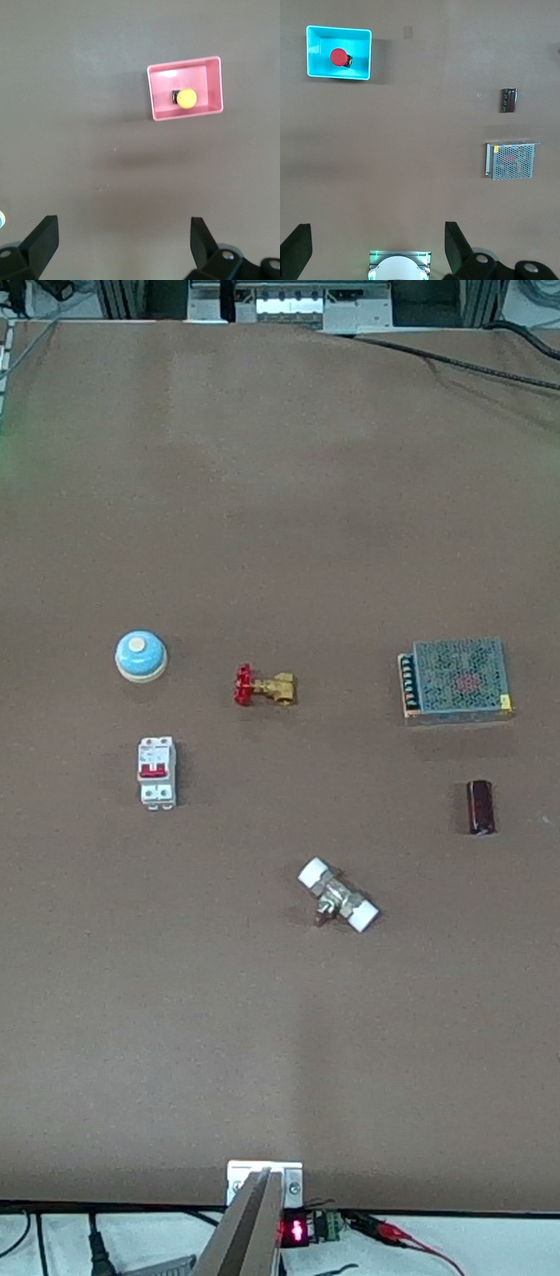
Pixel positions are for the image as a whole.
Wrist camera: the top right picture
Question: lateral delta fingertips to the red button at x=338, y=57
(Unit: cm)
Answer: Left 11.2 cm

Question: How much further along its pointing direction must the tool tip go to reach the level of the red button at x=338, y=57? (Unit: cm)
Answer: 35.3 cm

